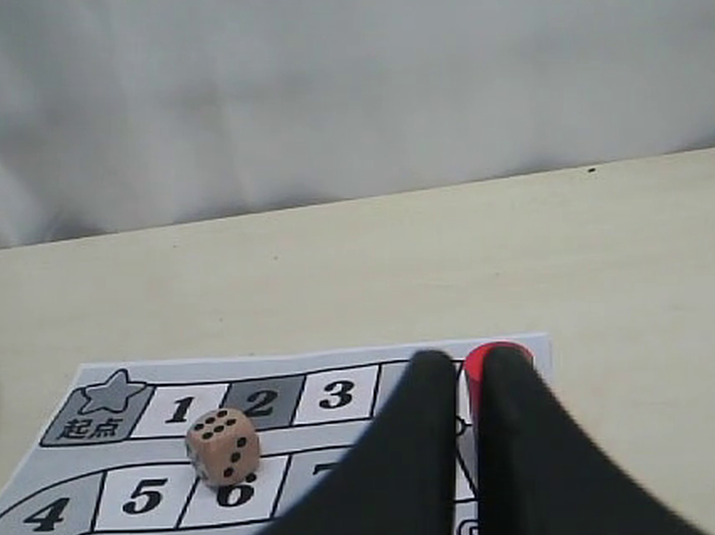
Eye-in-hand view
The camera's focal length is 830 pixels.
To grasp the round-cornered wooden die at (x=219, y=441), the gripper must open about 3.4 centimetres.
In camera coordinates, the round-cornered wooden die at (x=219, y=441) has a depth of 41.2 centimetres.
